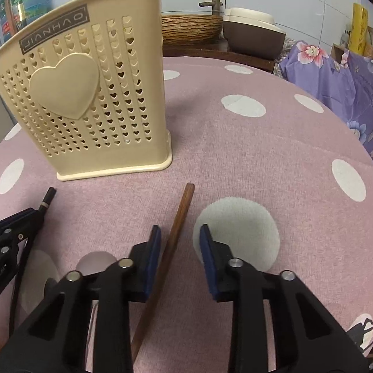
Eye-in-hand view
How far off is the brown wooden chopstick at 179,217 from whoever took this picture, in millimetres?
It's roughly 135 mm from the lens.
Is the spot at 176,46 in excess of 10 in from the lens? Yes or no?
Yes.
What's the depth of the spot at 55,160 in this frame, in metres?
About 0.138 m from the camera.
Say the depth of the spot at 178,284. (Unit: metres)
That's 0.109 m.
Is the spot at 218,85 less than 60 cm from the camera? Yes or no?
Yes.
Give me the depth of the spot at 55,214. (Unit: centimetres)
It's about 13.8 cm away.
